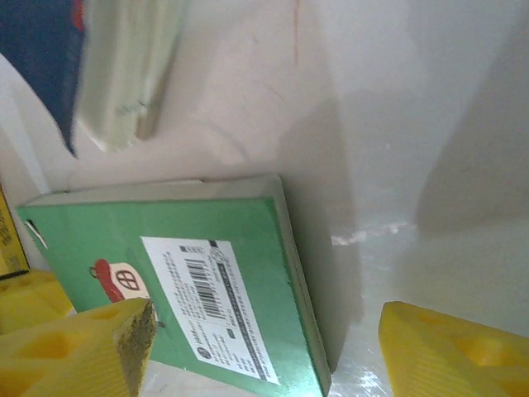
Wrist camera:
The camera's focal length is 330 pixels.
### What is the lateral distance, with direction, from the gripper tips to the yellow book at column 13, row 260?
Left 176 millimeters.

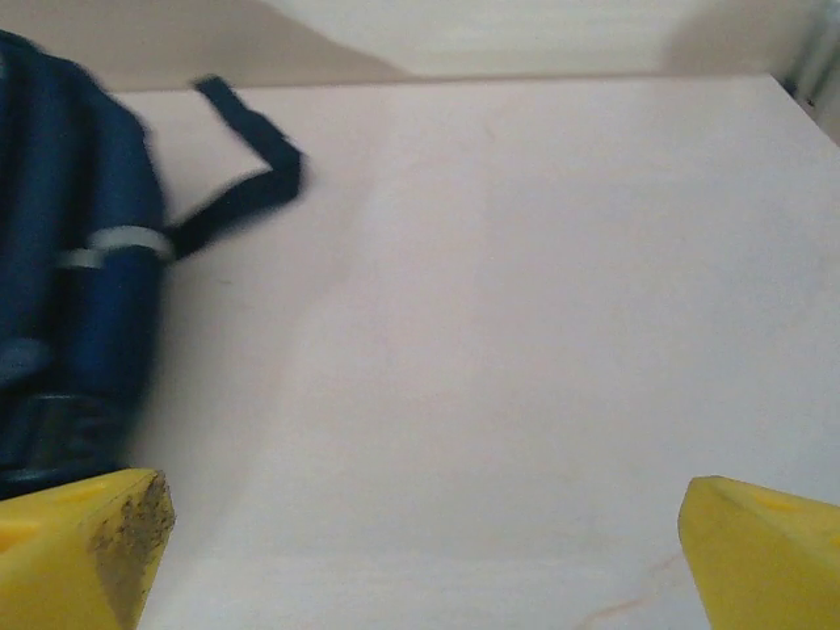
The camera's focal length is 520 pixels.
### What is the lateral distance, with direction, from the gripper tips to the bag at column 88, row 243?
Left 148 millimeters.

